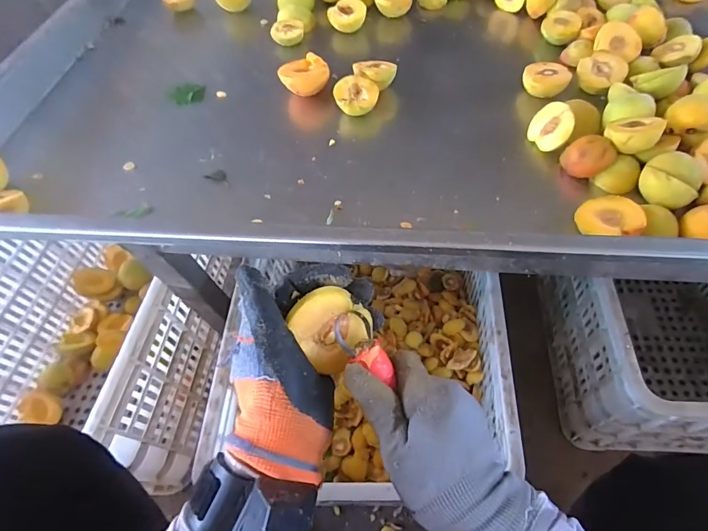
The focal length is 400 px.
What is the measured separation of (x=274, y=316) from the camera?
0.883 ft

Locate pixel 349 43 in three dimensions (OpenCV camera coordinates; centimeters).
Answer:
(-0.2, -39.1, 71.2)

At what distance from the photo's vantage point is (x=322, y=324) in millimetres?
283

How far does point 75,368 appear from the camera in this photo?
798 millimetres

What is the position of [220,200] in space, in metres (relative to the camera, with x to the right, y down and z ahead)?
(-0.154, -0.077, 0.500)

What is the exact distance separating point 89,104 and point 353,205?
46.0 cm

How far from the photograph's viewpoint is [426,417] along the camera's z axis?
0.803 feet

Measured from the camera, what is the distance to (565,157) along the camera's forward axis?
1.501 feet

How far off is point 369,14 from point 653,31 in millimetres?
457

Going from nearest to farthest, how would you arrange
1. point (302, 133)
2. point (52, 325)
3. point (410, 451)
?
point (410, 451) < point (302, 133) < point (52, 325)

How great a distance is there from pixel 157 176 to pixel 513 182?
445 mm

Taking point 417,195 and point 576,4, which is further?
point 576,4

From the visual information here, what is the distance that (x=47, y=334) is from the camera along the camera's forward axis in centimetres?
81.7

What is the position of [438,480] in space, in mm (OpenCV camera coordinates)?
(51, 127, 232)

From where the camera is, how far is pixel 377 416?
10.02 inches

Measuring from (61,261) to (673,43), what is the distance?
111.4 centimetres

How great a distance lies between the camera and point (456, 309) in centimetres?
67.7

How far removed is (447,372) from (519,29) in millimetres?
605

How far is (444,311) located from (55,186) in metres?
0.57

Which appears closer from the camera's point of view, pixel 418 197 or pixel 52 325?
pixel 418 197

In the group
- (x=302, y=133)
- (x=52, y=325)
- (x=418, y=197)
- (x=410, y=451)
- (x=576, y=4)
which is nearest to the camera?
(x=410, y=451)

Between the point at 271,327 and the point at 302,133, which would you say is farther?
the point at 302,133

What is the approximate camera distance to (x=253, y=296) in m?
0.27
